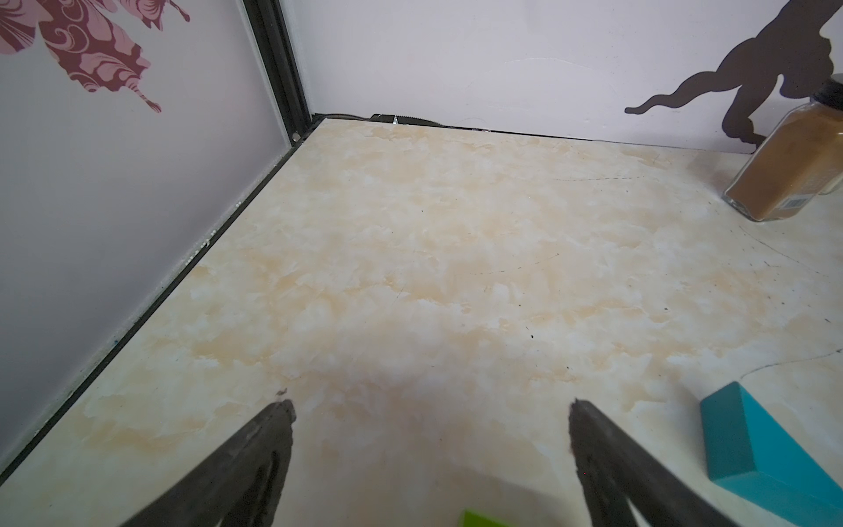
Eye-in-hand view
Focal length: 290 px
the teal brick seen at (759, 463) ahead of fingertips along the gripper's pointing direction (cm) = 1.3
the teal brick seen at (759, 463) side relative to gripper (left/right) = right
